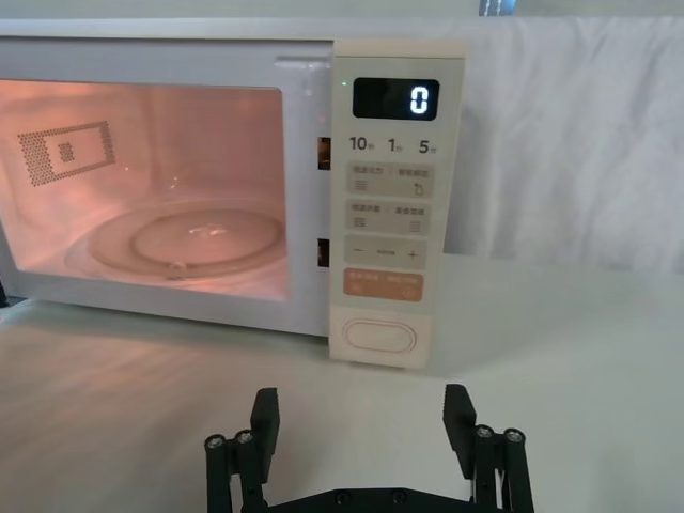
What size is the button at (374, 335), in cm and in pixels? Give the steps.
Physical span ≈ 5.8 cm
Opposite edges: (343, 332), (416, 339)
Span in the image = √((416 - 343)² + (339 - 332)²) = 73 px
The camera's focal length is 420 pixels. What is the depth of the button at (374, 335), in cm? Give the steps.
Depth = focal length × physical span / span in the image = 420 × 5.8 / 73 = 33.4 cm
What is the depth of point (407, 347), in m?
0.33
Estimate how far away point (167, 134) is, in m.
0.62
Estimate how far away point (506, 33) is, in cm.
54.3
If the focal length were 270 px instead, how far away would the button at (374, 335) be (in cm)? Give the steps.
Depth = focal length × physical span / span in the image = 270 × 5.8 / 73 = 21.5 cm
